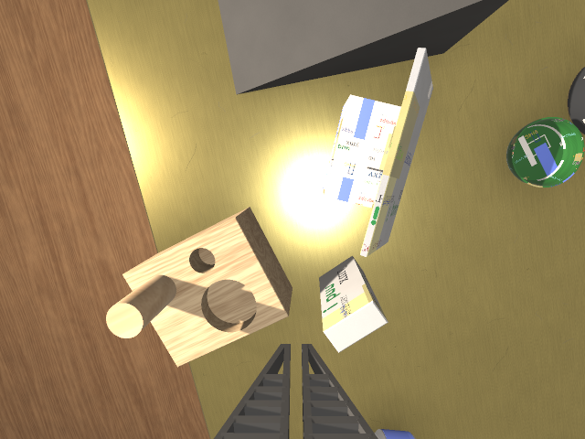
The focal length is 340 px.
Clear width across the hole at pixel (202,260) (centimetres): 2 cm
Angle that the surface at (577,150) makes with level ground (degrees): 80°
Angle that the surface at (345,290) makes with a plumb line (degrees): 0°
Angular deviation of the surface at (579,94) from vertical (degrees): 0°
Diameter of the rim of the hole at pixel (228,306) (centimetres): 4 cm
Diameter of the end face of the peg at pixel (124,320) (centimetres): 2 cm
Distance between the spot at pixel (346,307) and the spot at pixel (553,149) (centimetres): 22 cm
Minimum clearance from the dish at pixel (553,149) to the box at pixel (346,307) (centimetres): 15 cm
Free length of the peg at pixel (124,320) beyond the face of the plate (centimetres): 5 cm
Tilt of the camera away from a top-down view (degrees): 10°
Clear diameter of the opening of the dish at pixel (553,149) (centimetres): 5 cm
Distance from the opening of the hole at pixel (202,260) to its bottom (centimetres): 2 cm
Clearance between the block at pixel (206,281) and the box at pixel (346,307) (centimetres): 3 cm
